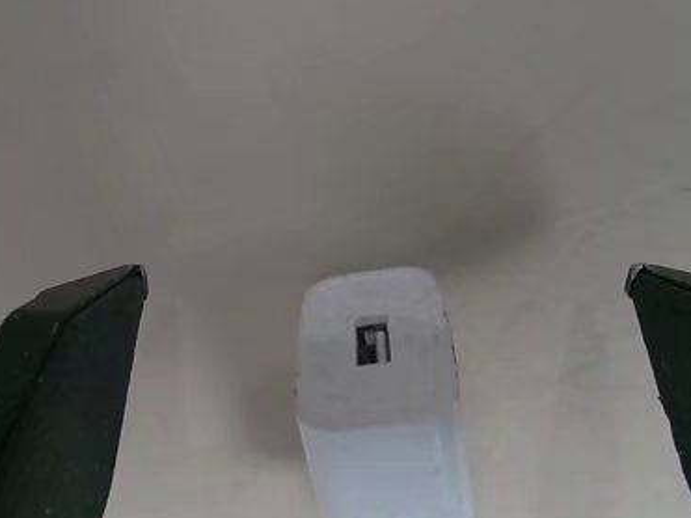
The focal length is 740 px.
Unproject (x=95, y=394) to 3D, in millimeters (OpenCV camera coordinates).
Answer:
(-28, 15, 82)

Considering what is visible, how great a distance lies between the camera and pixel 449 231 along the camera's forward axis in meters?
0.121

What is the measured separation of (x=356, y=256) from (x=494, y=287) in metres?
0.024

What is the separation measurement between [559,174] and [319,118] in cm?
3.9

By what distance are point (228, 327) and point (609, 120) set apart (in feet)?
0.234

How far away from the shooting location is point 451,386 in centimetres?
10.3

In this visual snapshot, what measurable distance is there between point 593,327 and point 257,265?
0.060 meters

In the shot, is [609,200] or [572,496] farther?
[572,496]

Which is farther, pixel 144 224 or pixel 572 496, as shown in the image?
pixel 572 496

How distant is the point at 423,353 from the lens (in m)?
0.105

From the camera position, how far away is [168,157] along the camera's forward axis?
114 millimetres

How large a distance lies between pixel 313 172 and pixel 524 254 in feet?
0.124

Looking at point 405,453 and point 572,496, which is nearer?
point 405,453

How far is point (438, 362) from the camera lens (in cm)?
10.5

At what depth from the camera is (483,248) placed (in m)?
0.123

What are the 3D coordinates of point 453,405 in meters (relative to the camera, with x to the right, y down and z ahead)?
(0.015, 0.020, 0.101)

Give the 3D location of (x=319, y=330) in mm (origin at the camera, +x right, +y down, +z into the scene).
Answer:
(-4, 11, 112)

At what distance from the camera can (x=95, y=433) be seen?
8.2cm

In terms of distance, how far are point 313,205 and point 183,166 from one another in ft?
0.071

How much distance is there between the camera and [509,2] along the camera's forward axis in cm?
10.3

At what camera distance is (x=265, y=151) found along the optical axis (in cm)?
11.3
